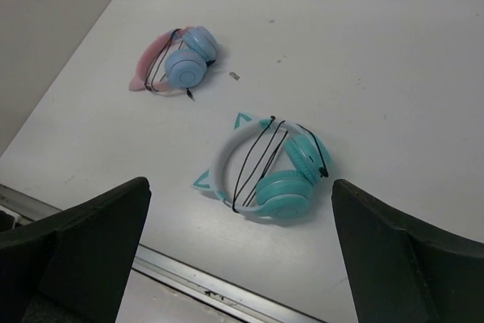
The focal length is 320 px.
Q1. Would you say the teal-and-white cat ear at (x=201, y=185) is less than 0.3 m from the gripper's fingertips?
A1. Nope.

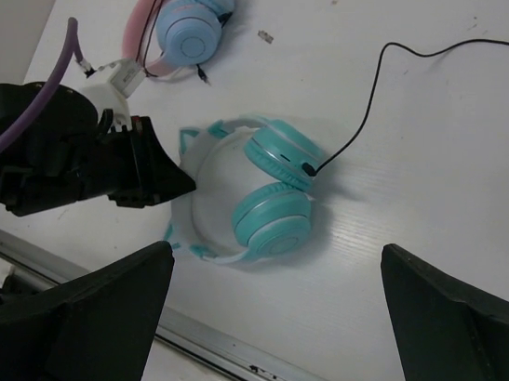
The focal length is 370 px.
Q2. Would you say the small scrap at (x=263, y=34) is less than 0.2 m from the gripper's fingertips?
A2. Nope.

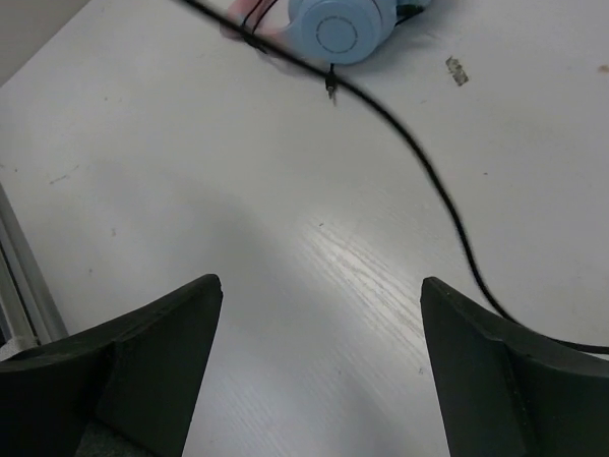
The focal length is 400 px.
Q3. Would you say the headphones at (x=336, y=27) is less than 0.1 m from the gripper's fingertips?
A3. Nope.

